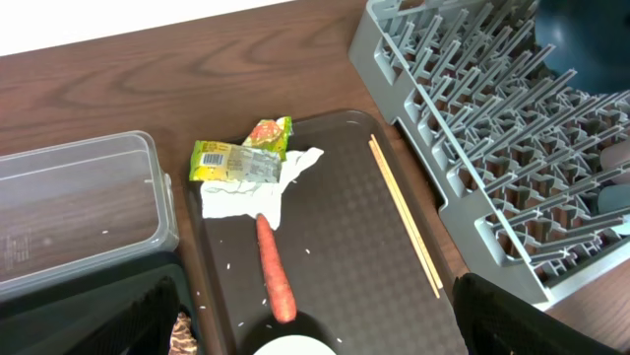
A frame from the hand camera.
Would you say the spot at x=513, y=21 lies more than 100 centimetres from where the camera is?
No.
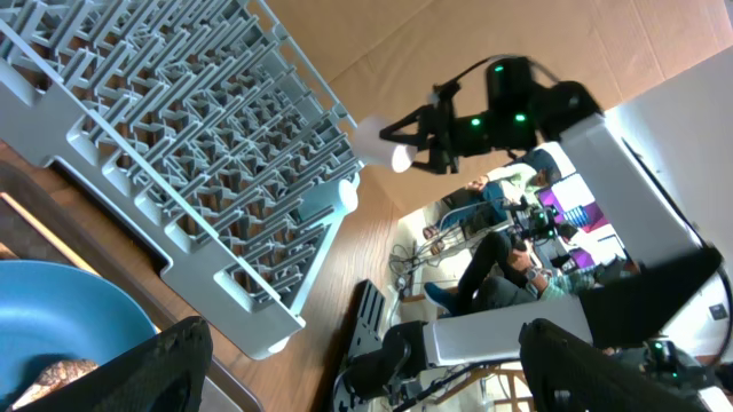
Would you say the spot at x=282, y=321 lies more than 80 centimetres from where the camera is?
No.
